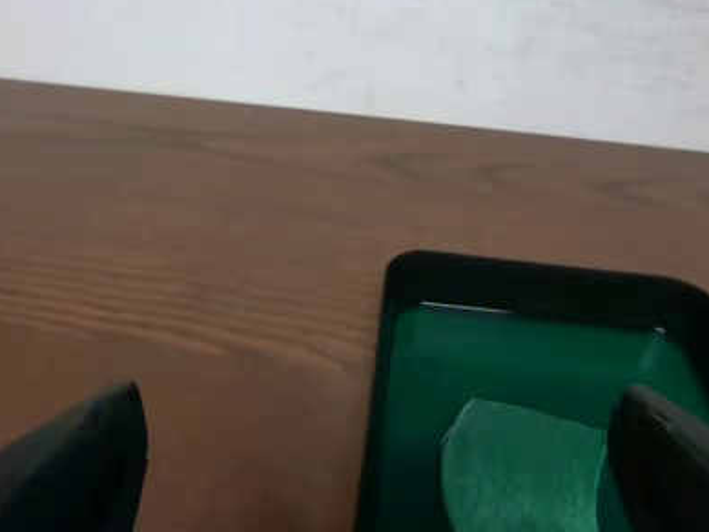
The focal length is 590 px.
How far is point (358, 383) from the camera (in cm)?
31.2
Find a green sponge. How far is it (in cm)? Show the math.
Pixel: (524, 458)
Endpoints: (442, 463), (598, 479)
Apparent size = sqrt((598 - 442)**2 + (479 - 463)**2) = 157 px
Physical size ~ 6.3 cm
Distance from the camera = focal length * physical size / apparent size = 590 * 6.3 / 157 = 23.7 cm
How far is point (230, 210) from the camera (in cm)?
44.5
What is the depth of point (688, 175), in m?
0.55
